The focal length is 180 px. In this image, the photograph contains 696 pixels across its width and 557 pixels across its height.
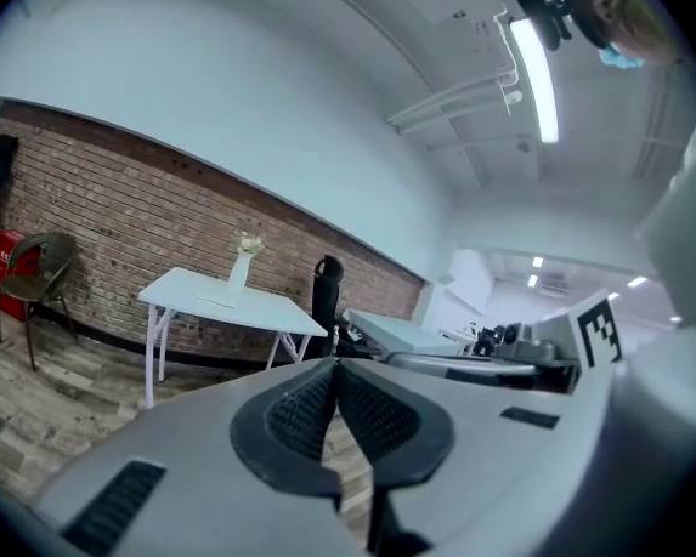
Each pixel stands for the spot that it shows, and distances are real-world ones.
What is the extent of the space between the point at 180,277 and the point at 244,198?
71.5 cm

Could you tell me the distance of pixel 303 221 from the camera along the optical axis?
4.763 ft

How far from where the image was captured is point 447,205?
2.68 metres

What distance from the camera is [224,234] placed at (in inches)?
43.37

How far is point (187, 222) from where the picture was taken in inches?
36.72

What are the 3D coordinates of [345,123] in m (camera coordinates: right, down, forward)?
(-0.005, -1.389, 1.328)

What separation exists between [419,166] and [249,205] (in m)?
2.10

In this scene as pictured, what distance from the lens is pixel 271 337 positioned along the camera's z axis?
4.917ft

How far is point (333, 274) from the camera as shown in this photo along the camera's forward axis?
1.23 m

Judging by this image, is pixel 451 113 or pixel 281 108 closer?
pixel 281 108

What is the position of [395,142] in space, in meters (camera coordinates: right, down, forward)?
(0.553, -1.522, 1.738)

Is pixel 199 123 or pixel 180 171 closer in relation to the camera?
pixel 199 123

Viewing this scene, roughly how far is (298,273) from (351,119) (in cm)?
151.3

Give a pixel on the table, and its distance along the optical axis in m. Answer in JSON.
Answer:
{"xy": [266, 310], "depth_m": 0.874}

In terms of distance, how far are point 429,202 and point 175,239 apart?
2.79m

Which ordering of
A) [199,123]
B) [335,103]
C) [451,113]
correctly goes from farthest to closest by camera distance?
1. [451,113]
2. [335,103]
3. [199,123]

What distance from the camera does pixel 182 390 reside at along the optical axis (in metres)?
0.86

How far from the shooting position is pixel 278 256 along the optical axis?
1.39 metres
